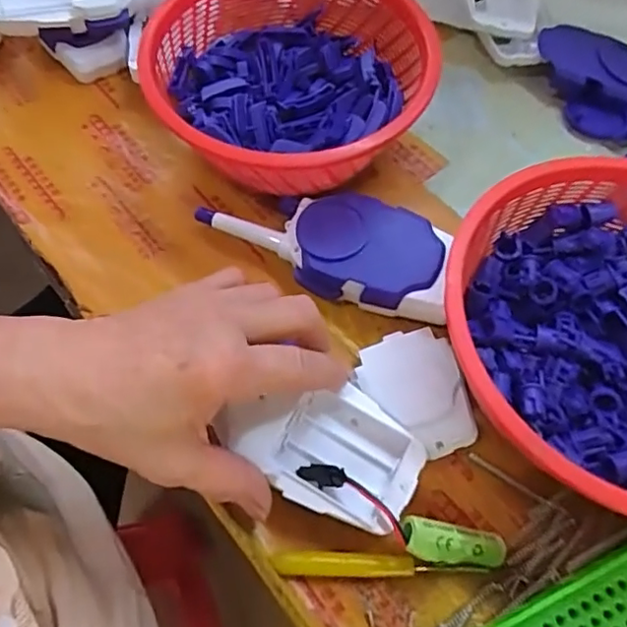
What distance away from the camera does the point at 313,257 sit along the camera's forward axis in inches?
13.71

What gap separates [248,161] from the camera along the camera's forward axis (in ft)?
1.05

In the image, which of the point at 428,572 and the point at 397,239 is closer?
the point at 428,572

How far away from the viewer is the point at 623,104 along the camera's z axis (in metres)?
0.43

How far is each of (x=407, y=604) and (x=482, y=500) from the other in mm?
63

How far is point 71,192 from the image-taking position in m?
0.39

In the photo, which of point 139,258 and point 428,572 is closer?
point 428,572

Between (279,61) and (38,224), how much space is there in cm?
20.0

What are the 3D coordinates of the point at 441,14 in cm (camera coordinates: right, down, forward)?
(10.3, -24.1, 45.8)

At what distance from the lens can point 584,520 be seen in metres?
0.32

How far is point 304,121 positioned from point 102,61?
171 mm

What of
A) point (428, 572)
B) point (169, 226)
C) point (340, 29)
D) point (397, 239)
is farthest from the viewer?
point (340, 29)

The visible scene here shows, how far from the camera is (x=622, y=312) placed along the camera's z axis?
324mm

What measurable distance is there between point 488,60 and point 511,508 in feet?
1.08

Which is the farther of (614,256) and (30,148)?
(30,148)

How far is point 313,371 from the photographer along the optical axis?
28.8 cm

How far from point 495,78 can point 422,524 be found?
33.5cm

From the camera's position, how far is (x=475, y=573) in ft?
1.02

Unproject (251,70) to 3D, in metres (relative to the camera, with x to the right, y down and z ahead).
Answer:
(-0.044, -0.171, 0.400)

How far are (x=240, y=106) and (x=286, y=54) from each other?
6.4 centimetres

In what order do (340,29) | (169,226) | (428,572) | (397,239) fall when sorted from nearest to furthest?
1. (428,572)
2. (397,239)
3. (169,226)
4. (340,29)

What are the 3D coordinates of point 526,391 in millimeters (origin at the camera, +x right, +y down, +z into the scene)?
(107, 37, 312)

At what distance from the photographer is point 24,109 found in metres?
0.42
